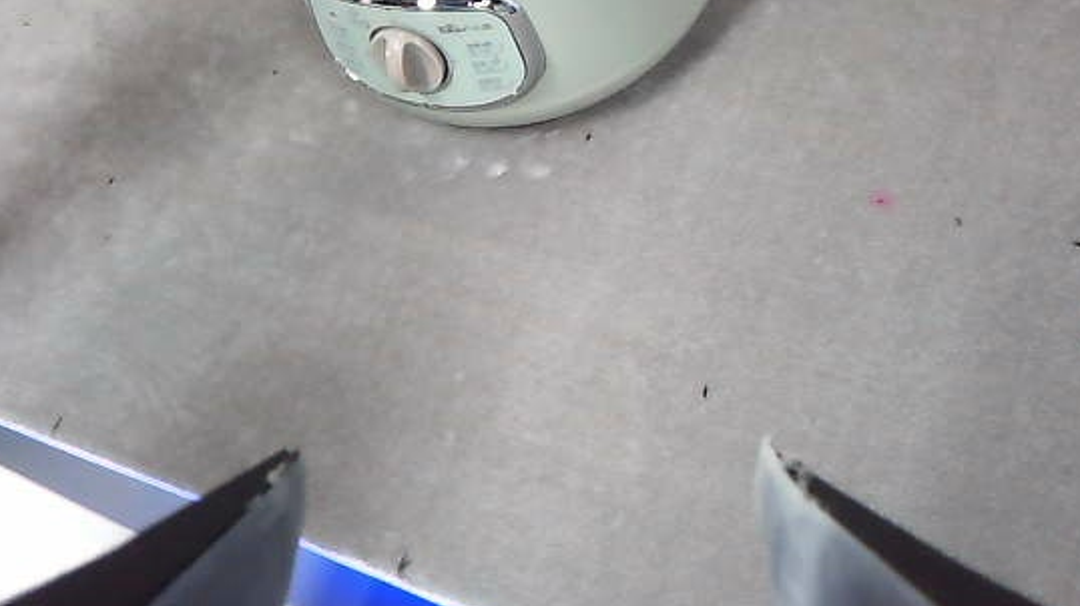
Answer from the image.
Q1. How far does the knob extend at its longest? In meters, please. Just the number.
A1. 0.040

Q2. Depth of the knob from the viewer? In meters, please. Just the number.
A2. 0.437

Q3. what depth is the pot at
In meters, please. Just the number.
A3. 0.419

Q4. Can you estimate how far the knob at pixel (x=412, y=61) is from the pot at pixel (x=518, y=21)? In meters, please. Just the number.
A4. 0.057

